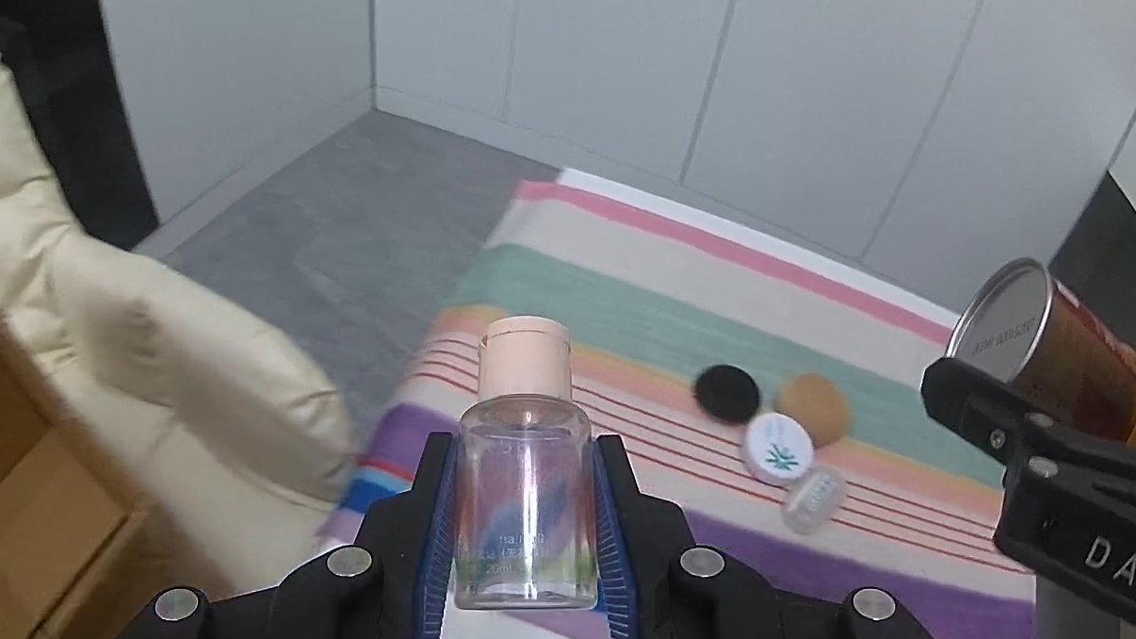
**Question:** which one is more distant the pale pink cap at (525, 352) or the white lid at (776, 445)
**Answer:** The white lid.

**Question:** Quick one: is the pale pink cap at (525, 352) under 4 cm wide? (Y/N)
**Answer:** Y.

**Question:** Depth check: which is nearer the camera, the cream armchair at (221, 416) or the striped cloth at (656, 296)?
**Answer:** The cream armchair.

